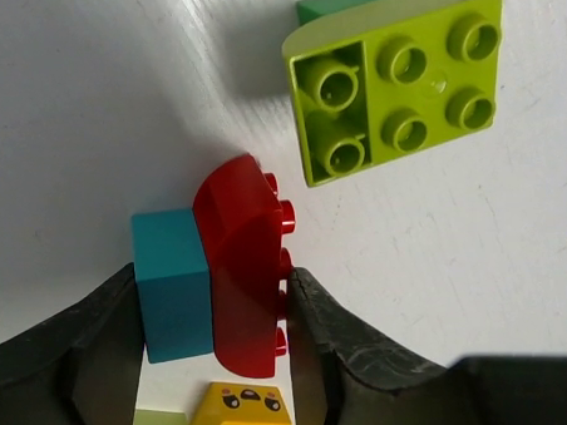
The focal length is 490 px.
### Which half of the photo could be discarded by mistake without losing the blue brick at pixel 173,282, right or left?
right

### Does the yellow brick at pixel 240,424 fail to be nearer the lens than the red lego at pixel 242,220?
yes

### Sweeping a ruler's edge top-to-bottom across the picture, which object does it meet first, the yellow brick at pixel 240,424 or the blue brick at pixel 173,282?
the blue brick

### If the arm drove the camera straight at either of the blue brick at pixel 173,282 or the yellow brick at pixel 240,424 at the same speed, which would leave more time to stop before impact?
the yellow brick

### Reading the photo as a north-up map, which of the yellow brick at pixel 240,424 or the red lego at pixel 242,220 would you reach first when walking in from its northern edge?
the red lego

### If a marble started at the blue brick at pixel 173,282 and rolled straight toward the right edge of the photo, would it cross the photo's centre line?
yes

